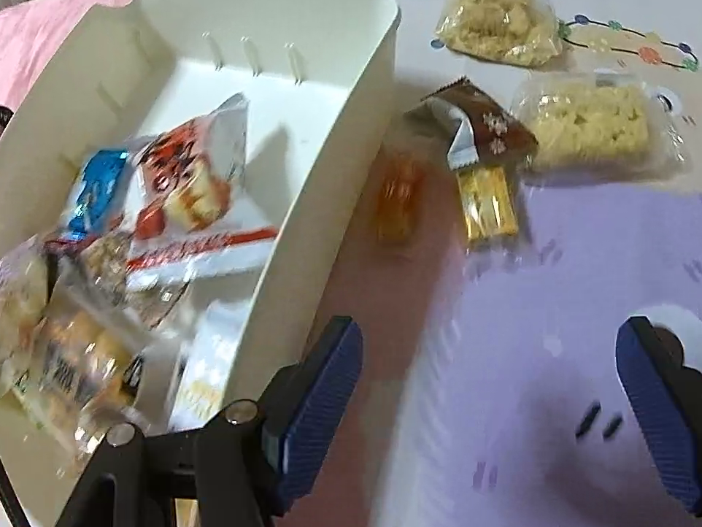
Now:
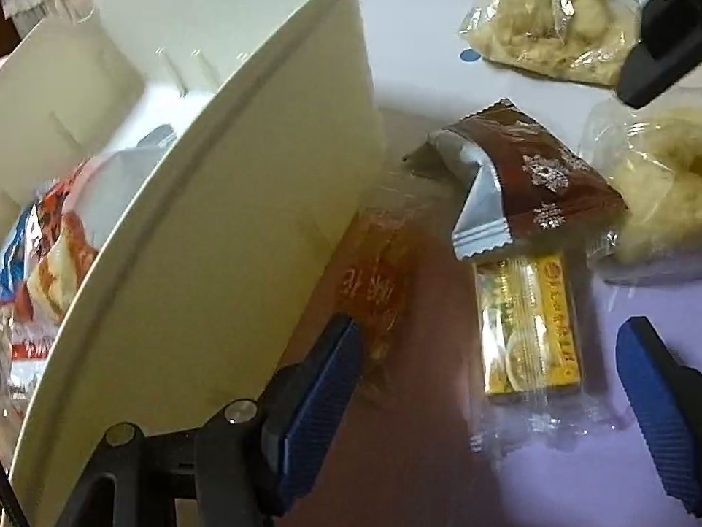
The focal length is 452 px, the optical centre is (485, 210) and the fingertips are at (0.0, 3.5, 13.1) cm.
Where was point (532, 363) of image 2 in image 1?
[492, 221]
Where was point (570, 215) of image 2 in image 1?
[508, 147]
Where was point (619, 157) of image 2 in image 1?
[534, 115]
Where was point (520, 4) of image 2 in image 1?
[474, 13]
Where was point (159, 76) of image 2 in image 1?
[194, 53]
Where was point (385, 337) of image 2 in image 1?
[407, 221]
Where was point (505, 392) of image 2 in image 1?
[479, 237]
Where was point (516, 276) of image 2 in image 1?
[480, 177]
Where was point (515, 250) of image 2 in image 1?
[479, 164]
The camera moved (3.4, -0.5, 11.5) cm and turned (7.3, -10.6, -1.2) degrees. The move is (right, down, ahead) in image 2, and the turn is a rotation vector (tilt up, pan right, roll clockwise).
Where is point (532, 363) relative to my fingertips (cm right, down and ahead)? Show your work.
Match in image 1: (492, 221)
Lens distortion: too large to triangulate
Depth ≈ 11.6 cm
Right of the camera ≈ 1.3 cm
Down from the camera ≈ 4.1 cm
From the fingertips = (right, down, depth) − fingertips = (1.3, 4.1, 11.6) − (0.0, 3.5, 13.1) = (1.3, 0.6, -1.5) cm
Between the fingers? yes
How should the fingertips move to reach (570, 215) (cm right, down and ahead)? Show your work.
Match in image 1: (508, 147)
Lens distortion: small
With the camera's turn undone = (508, 147) rotated by (-7.3, 10.6, 1.2) degrees = (594, 206)
Parallax in x = 594 − 570 = 24 px
Pixels from centre = 594 − 485 = 109 px
Depth = (focal length × move right − pixels from centre × move ahead) ÷ parallax = (452 × 3.4 − 109 × 11.5) ÷ 24 = (1536.8 − 1253.5) ÷ 24 = 283.3 ÷ 24 = 11.8 cm
Right of the camera = (x − centre x) × depth ÷ focal length = (570 − 485) × 11.8 ÷ 452 = 2.2 cm
Down from the camera = (y − centre y) × depth ÷ focal length = (215 − 210) × 11.8 ÷ 452 = 0.1 cm
From the fingertips = (right, down, depth) − fingertips = (2.2, 0.1, 11.8) − (0.0, 3.5, 13.1) = (2.2, -3.4, -1.3) cm
Between the fingers? no
